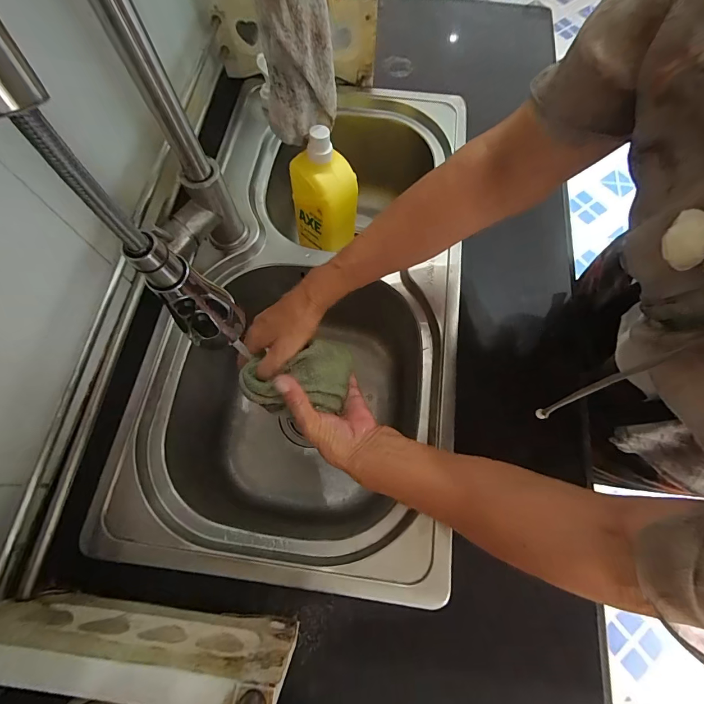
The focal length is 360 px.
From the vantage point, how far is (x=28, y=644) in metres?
0.242

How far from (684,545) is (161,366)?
481 millimetres

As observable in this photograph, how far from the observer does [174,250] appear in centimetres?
41.5

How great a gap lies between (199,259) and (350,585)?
0.433m

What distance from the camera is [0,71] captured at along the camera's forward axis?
4.61 inches

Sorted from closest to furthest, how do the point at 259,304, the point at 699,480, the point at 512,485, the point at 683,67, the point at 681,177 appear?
the point at 683,67, the point at 681,177, the point at 512,485, the point at 699,480, the point at 259,304

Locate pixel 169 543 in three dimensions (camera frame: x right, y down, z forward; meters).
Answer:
(-0.185, 0.194, 0.363)

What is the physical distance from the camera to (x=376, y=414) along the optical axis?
61.2cm

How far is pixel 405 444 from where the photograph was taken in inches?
13.84

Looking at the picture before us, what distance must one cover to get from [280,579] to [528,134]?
1.514ft

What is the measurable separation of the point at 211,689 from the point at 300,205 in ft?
1.816

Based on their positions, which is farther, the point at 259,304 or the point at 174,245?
the point at 259,304

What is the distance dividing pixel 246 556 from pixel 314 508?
6.96 inches

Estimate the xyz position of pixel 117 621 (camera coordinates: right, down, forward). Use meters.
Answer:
(-0.192, 0.221, 0.293)

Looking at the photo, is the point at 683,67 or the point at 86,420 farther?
the point at 86,420

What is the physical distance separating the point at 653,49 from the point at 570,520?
0.955 feet

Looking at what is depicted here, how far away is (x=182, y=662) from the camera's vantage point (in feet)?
0.809

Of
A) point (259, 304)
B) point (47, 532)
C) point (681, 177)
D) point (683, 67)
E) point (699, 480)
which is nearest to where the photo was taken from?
point (683, 67)

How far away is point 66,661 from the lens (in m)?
0.235

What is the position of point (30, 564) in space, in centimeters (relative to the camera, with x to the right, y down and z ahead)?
(-28.7, 19.0, 32.1)

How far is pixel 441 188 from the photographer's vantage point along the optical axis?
1.126ft

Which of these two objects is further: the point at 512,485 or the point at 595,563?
the point at 512,485

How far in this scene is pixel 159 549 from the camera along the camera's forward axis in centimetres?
36.0
